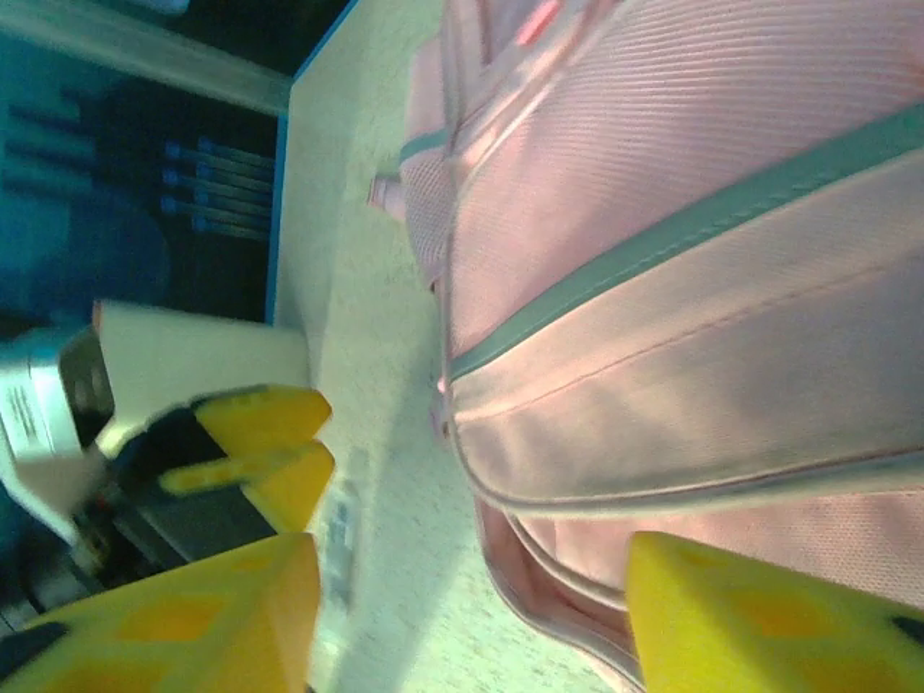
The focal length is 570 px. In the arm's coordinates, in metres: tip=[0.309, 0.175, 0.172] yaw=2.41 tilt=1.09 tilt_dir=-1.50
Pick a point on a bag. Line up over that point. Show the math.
Bag: at (585, 129)
Going straight down, the gripper lands at: (742, 527)
Offset right in the image ≈ -0.036 m
Offset up in the image ≈ 0.127 m
Image right, in the arm's axes = (cos(yaw), sin(yaw)) = (cos(2.41), sin(2.41)) = (-0.744, 0.668)
Image up, in the arm's axes = (-sin(yaw), cos(yaw)) = (-0.668, -0.744)
Move = offset right * image right + offset up * image up = -0.036 * (-0.744, 0.668) + 0.127 * (-0.668, -0.744) = (-0.058, -0.119) m
Goal = tip + move = (0.309, 0.175) + (-0.058, -0.119) = (0.251, 0.056) m
Length of the move = sqrt((-0.058)^2 + (-0.119)^2) = 0.132 m
Lined up to begin with (within 0.02 m)? 0.132 >= 0.02, so no
